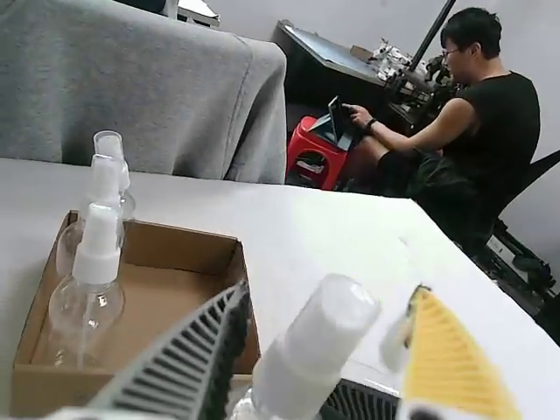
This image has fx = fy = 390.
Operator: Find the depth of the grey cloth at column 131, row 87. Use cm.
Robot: 43.7
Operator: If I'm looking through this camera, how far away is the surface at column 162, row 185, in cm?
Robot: 52.6
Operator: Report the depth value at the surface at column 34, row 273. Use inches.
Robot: 14.1
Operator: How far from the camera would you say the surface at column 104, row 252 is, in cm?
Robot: 21.8
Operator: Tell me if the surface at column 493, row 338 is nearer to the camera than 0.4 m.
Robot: no
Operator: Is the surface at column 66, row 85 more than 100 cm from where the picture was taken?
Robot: no
